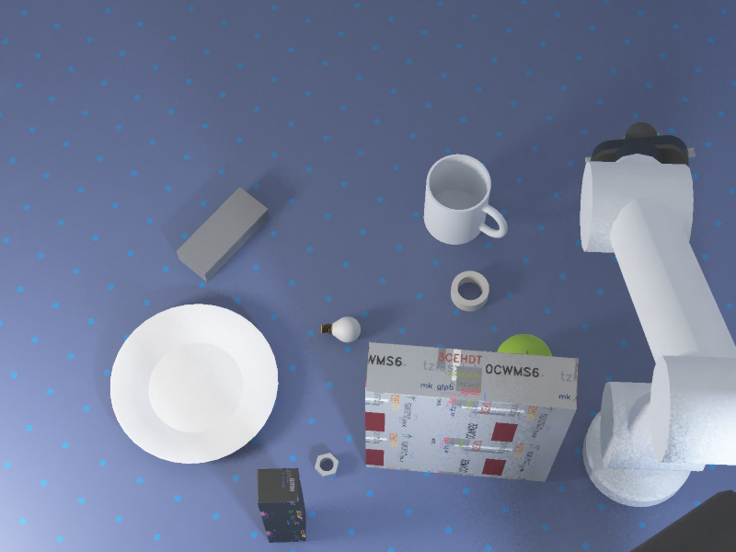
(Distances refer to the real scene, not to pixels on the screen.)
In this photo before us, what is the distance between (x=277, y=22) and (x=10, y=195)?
0.428 meters

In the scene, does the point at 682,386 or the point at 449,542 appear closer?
the point at 682,386

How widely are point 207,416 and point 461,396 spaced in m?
0.409

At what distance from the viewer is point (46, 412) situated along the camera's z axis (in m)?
1.743

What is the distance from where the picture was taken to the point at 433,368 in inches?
57.57

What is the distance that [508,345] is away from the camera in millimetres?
1716

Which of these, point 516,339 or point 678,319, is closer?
point 678,319

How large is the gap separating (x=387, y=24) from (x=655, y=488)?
2.378ft

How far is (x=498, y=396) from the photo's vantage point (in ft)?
4.758

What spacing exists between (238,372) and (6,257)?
13.33 inches

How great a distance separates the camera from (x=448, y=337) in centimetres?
178.0

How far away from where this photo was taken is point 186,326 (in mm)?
1773

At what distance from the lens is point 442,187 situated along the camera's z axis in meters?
1.839

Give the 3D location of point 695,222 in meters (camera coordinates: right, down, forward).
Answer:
(0.421, -0.069, 1.841)

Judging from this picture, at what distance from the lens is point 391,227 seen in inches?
72.37

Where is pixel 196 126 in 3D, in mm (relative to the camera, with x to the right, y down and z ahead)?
(-227, -198, 1896)

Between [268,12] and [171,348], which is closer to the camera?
[171,348]
